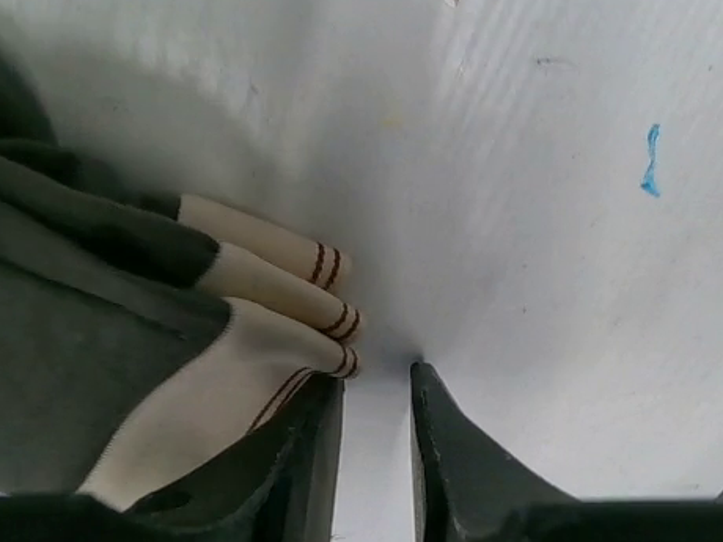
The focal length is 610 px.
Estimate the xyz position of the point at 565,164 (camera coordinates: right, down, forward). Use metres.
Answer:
(0.042, -0.022, 0.122)

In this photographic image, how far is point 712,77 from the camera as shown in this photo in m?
0.112

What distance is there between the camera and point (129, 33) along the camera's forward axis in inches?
4.24

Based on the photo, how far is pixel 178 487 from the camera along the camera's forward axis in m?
0.078

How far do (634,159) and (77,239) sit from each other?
106 millimetres

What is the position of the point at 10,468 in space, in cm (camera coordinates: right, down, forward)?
(-6.4, 3.6, 11.7)

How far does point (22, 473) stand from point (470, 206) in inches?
3.93

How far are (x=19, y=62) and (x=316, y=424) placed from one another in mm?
81

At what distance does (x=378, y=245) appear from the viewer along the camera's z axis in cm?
13.2

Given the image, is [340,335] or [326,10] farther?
[340,335]

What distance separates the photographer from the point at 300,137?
4.67 inches

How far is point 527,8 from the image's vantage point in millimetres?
106

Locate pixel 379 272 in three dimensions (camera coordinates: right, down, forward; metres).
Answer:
(0.004, 0.000, 0.136)

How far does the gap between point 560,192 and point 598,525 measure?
102 millimetres

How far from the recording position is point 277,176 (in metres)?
0.123

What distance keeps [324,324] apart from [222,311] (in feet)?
0.076

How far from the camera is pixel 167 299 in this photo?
0.107m

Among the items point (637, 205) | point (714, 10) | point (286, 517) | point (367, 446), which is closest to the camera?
point (286, 517)

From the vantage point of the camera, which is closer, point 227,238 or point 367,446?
point 227,238

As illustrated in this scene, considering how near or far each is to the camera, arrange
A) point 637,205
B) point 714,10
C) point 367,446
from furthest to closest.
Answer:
point 367,446
point 637,205
point 714,10

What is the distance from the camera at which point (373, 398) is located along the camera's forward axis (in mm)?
157

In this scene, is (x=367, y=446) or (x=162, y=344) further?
(x=367, y=446)

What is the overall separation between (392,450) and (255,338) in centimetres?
7.2
